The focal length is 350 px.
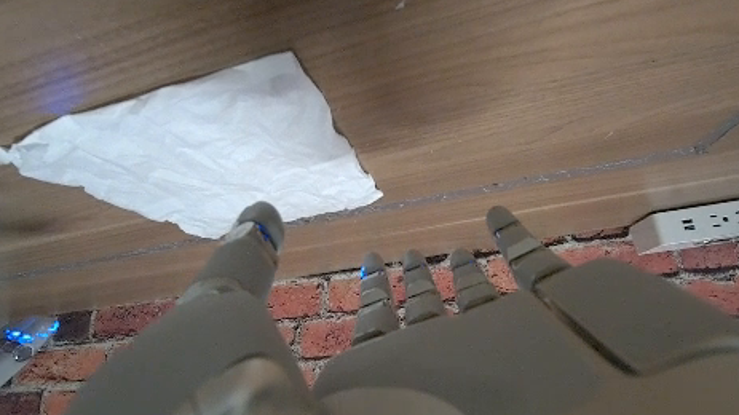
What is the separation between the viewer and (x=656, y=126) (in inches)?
10.78

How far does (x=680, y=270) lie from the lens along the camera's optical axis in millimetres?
533

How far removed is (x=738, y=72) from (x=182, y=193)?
0.394 m

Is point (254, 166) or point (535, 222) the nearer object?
point (254, 166)

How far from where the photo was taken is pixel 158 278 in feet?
1.814

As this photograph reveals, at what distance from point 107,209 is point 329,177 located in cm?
19.8

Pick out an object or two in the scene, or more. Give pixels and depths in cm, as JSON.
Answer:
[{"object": "tissue", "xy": [190, 150], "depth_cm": 24.1}]

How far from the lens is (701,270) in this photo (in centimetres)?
52.7

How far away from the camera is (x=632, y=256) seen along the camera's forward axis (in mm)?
550

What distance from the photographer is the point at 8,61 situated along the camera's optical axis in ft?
0.550

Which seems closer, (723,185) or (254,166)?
(254,166)

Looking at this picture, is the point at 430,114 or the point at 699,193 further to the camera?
the point at 699,193

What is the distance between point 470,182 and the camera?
338 mm

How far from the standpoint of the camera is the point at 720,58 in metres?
0.207

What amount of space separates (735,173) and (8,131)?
0.629 m

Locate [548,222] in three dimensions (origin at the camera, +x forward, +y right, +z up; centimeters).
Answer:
(49.0, 25.1, -2.1)

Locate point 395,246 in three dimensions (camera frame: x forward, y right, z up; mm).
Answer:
(532, 39, -55)

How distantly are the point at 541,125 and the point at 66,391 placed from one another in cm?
92.7
